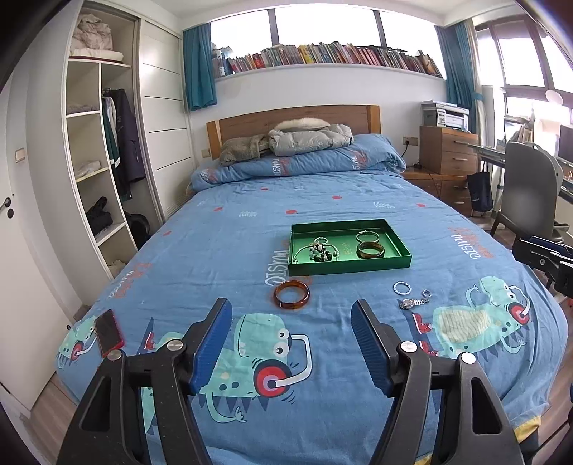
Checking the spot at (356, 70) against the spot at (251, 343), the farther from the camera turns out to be the spot at (356, 70).
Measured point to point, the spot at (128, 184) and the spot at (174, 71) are 119.8 centimetres apart.
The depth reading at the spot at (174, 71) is 133.6 centimetres.
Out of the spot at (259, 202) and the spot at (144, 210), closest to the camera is the spot at (259, 202).
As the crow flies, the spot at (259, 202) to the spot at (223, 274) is 54.8 centimetres.
